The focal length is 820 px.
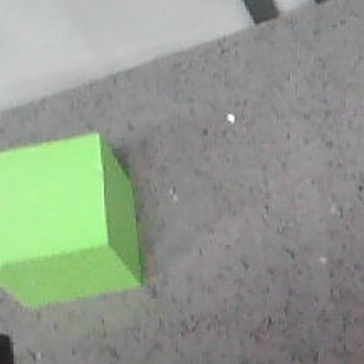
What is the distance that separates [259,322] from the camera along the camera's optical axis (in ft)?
1.35

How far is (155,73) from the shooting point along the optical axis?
49.3cm

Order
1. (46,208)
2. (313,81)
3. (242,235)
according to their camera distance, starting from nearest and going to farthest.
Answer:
(46,208) → (242,235) → (313,81)

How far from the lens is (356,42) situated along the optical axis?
1.554 ft

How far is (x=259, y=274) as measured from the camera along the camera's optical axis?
1.388 ft

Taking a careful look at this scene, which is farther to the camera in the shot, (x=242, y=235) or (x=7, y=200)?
(x=242, y=235)

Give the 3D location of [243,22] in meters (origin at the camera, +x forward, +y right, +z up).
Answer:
(0.493, 0.037, 0.095)

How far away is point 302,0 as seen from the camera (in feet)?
1.63

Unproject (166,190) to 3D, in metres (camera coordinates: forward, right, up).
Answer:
(0.456, -0.008, -0.005)

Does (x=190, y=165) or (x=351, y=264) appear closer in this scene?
(x=351, y=264)

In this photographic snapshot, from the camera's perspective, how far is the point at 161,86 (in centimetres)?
48.8

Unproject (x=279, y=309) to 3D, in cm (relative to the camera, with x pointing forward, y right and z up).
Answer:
(41.2, 4.9, -6.5)

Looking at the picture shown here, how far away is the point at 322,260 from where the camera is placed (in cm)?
41.8

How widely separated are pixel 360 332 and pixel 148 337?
10.6 centimetres

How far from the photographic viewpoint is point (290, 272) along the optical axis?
41.9 cm

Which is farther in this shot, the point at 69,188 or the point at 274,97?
the point at 274,97

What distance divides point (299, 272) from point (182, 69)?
147mm

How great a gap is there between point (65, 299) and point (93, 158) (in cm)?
8.2

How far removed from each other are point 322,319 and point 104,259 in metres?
0.11

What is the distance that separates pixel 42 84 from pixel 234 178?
0.13 metres

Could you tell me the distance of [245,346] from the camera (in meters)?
0.41

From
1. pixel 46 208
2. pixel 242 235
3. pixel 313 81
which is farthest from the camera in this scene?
pixel 313 81

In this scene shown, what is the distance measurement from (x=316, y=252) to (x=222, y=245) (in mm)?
50
